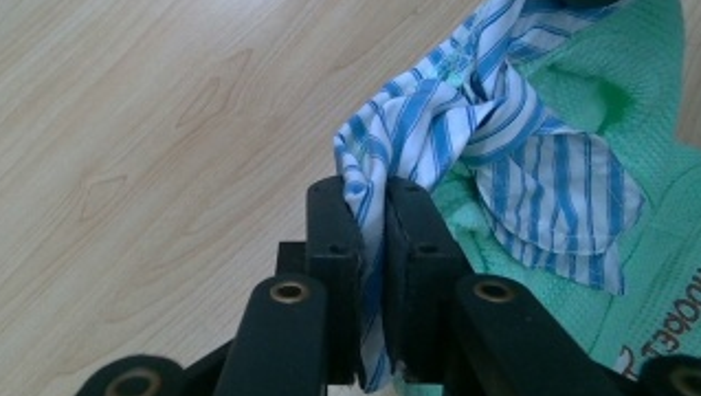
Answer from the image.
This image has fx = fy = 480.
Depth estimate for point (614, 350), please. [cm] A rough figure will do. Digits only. 19
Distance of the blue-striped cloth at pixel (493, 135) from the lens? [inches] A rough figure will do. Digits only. 4
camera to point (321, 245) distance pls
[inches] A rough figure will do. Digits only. 3
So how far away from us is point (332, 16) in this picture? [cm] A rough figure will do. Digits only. 27
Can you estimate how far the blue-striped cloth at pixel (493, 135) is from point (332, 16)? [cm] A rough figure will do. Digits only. 19
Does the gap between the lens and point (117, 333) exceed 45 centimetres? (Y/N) N
